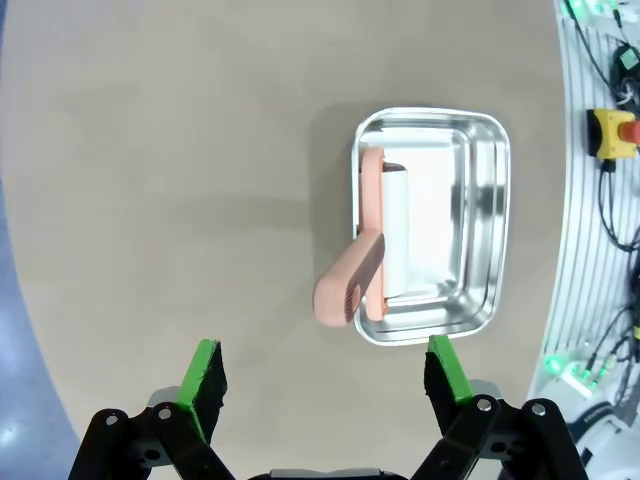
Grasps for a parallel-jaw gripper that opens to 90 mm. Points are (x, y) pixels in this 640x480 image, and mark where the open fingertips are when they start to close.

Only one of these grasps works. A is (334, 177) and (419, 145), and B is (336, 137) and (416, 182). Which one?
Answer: B

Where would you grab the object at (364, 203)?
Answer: [[461, 220], [508, 225]]

